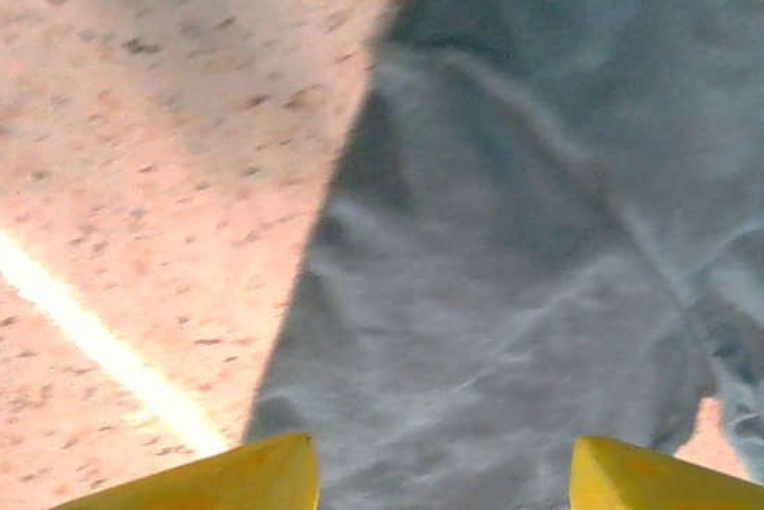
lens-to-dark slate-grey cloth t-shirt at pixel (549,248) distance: 8 in.
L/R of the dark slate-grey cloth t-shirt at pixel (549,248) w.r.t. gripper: Right.
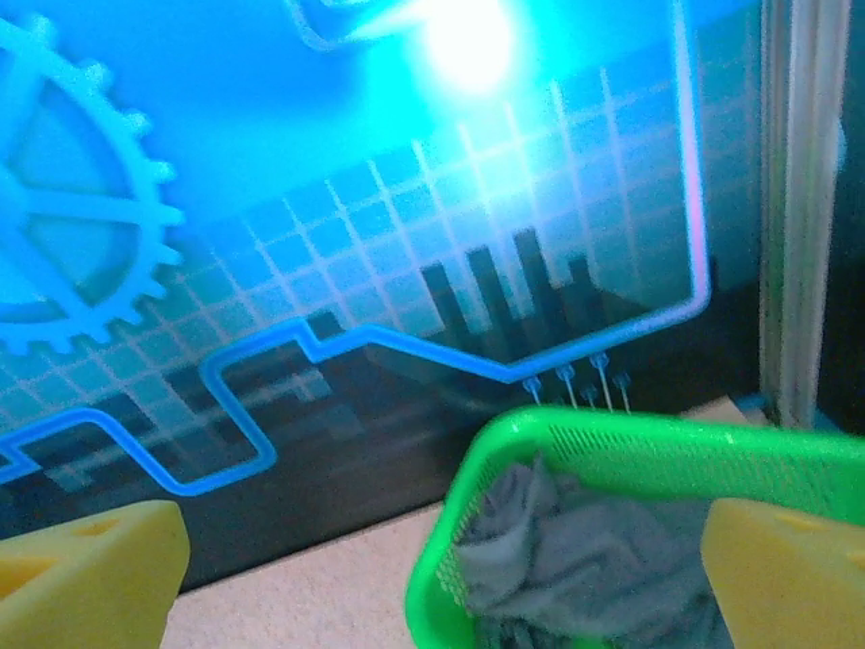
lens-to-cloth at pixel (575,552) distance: 19 in.
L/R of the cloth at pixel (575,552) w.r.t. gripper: Right.
